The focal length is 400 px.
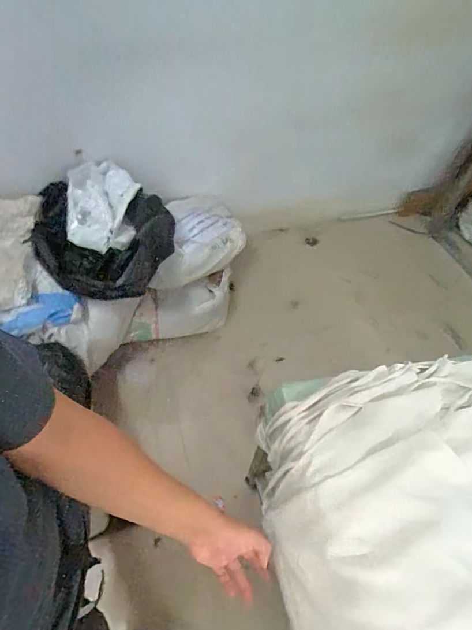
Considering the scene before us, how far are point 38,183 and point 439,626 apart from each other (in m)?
1.45

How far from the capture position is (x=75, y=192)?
115.0 cm

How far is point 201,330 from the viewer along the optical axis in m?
1.45

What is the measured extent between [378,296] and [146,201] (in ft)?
3.86

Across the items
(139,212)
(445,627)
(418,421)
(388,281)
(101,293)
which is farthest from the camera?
(388,281)

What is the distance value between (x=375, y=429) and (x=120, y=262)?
775mm

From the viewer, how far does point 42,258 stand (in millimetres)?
1103

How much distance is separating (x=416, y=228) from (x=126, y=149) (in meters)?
1.28

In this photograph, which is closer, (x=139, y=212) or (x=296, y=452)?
(x=296, y=452)

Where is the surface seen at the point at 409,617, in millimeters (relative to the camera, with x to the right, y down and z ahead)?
(192, 334, 438)

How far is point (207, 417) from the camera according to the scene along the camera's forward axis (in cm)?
152.3

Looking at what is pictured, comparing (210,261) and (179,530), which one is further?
(210,261)

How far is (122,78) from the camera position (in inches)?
50.57

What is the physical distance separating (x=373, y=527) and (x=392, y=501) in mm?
43

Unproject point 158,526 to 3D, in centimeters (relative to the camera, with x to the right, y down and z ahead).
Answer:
(-8.7, 23.8, 44.6)

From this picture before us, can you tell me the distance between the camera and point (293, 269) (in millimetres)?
1843

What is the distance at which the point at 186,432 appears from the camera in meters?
1.54

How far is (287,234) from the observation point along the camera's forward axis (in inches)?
69.30

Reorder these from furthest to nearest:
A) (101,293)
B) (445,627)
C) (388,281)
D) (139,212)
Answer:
(388,281) → (139,212) → (101,293) → (445,627)

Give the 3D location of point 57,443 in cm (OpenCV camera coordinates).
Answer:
(-16.7, 12.0, 37.2)

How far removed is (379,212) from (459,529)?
151.2 centimetres

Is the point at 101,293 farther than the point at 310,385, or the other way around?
the point at 101,293

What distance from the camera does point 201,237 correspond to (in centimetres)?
128.6
